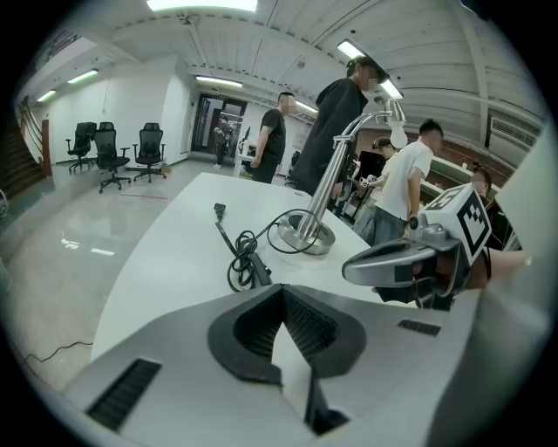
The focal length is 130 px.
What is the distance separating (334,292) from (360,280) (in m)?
0.093

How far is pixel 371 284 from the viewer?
4.57 inches

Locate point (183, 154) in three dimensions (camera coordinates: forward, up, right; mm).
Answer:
(3361, 2150, -3053)

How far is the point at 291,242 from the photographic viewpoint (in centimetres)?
27.4

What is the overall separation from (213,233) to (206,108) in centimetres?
545.5

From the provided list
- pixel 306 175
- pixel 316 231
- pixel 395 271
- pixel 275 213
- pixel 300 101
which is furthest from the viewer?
pixel 300 101

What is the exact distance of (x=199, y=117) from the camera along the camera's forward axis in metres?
3.331

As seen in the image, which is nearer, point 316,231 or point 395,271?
point 395,271

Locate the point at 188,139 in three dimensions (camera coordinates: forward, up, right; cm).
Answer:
(340.7, 275.9, -300.4)

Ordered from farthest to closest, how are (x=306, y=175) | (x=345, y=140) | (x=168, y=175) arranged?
(x=168, y=175) > (x=306, y=175) > (x=345, y=140)

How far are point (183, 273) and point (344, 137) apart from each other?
0.362 metres

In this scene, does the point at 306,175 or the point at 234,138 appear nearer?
the point at 306,175

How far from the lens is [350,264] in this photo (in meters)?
0.136

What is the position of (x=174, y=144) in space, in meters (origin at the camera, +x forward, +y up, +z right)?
(2.660, 2.095, -2.809)

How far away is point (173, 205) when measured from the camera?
268 mm

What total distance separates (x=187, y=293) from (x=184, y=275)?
29 millimetres

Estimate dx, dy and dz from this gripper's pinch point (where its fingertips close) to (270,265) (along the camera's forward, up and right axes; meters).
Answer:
(0.104, -0.020, -0.023)

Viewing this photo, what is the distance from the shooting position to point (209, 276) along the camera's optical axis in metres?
0.162

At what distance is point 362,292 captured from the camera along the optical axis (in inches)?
8.27

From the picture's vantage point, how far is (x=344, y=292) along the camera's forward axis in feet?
0.667

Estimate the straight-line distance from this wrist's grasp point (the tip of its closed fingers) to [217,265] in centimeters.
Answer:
12.4

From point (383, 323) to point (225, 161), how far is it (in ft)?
15.941

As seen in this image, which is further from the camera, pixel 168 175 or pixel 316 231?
pixel 168 175

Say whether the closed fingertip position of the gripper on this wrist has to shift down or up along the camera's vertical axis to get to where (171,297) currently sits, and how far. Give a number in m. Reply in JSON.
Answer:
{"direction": "down", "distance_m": 0.035}

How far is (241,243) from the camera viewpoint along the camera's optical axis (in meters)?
0.214

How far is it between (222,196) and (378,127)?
384.7cm

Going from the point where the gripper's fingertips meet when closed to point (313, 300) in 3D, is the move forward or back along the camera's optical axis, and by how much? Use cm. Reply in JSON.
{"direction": "back", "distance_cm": 3.5}
